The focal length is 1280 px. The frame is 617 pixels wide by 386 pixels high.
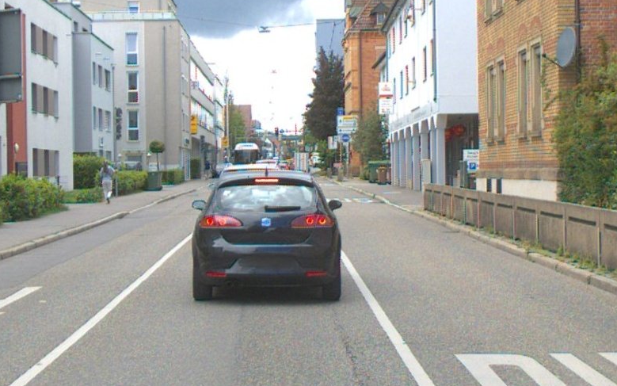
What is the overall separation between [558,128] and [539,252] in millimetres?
7158

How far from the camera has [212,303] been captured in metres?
14.4

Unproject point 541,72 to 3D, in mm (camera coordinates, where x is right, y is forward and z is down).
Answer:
(5586, 30722, -2757)

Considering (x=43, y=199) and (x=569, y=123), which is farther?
(x=43, y=199)

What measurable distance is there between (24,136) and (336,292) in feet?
155

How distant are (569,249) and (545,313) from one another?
6.41 meters

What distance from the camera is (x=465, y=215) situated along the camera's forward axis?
30838 millimetres

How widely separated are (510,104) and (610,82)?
933 cm

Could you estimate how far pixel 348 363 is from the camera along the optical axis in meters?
10.2

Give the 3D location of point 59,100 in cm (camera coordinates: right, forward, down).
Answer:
(-1351, 6918, -479)

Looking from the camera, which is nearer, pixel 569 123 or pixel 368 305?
pixel 368 305

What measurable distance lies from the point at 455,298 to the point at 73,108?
6062cm

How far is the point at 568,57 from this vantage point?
27.3 meters

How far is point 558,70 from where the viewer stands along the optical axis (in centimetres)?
2812

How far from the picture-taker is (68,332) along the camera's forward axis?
12305 mm

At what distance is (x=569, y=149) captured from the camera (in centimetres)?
2670

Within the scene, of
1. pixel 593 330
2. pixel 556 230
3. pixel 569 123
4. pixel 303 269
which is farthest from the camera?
pixel 569 123

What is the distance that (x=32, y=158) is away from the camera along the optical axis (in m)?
61.2

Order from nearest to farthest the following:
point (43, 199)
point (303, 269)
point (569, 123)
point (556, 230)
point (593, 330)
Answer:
1. point (593, 330)
2. point (303, 269)
3. point (556, 230)
4. point (569, 123)
5. point (43, 199)

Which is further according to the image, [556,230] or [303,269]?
[556,230]

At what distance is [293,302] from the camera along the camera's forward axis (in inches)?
569

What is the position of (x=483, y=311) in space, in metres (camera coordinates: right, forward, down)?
(1.85, 13.61, 1.20)

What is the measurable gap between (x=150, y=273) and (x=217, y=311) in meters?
4.95
